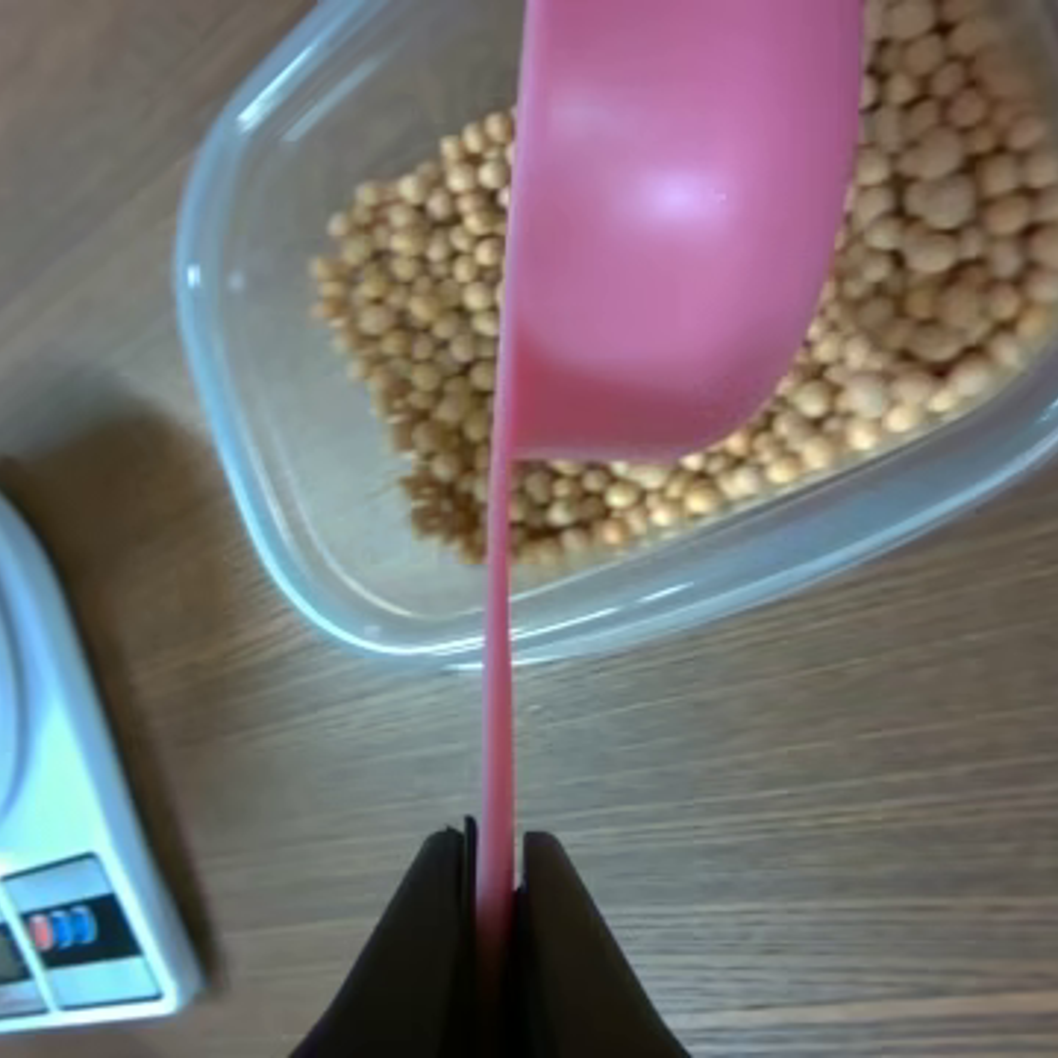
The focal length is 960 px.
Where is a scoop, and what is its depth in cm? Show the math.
Position in the image: (686, 92)
Endpoints: (506, 257), (822, 281)
Size in pixels = sqrt((822 - 506)^2 + (281 - 257)^2) = 317 px
Actual size: about 3.3 cm
Distance from the camera = focal length * actual size / size in pixels = 960 * 3.3 / 317 = 10.0 cm
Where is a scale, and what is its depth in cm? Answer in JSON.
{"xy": [39, 909], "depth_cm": 34.2}
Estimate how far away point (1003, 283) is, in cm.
14.4
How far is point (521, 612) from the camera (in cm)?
16.3
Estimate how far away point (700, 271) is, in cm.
9.7
